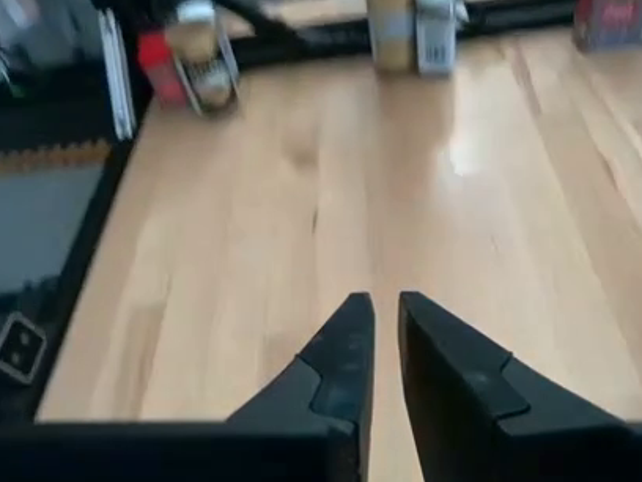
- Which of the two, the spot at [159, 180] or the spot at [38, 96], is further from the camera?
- the spot at [38, 96]
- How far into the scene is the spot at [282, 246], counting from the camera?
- 0.494 m
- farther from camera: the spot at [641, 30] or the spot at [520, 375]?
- the spot at [641, 30]
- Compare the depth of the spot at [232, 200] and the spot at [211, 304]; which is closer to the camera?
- the spot at [211, 304]
